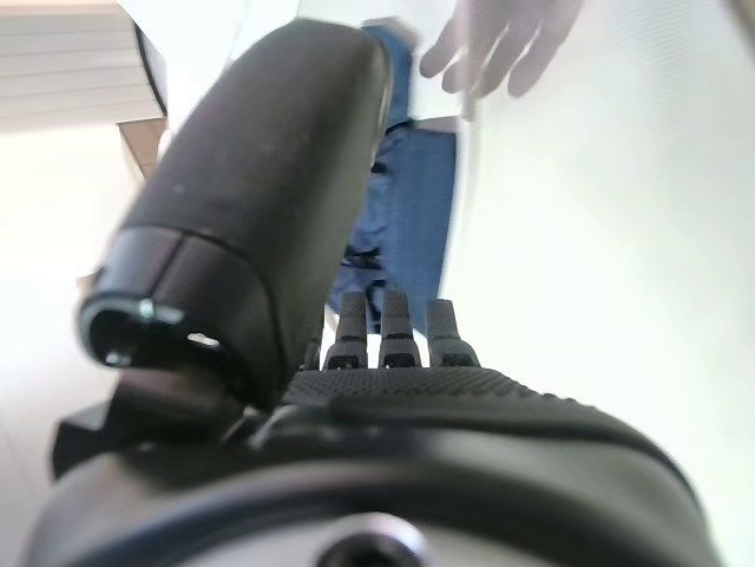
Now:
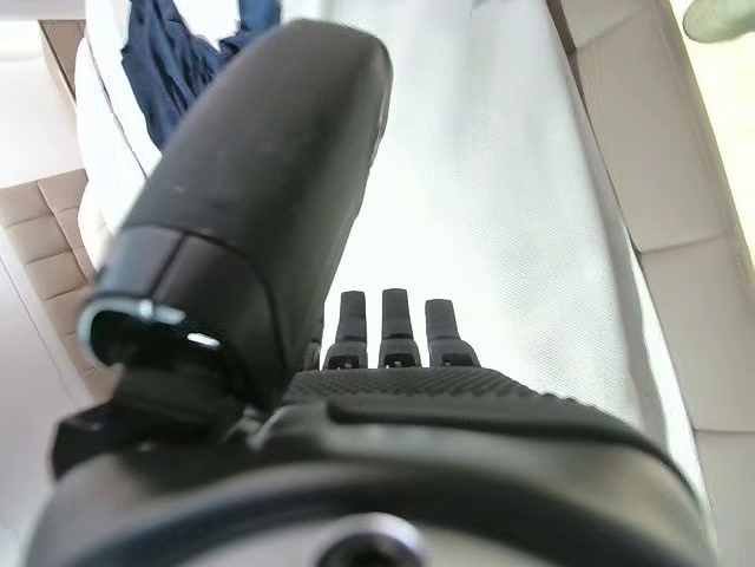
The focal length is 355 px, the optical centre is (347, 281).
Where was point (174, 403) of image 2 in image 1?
on the gripper
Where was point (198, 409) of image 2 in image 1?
on the gripper
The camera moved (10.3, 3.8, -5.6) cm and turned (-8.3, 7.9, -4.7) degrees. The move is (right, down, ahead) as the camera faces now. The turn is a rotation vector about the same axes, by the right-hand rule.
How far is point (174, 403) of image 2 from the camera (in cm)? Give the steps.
Same point in image 1: it moves with the camera, so can't triangulate
Depth ≈ 5.1 cm
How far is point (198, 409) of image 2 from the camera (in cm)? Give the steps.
Same point in image 1: it moves with the camera, so can't triangulate
Depth ≈ 5.1 cm
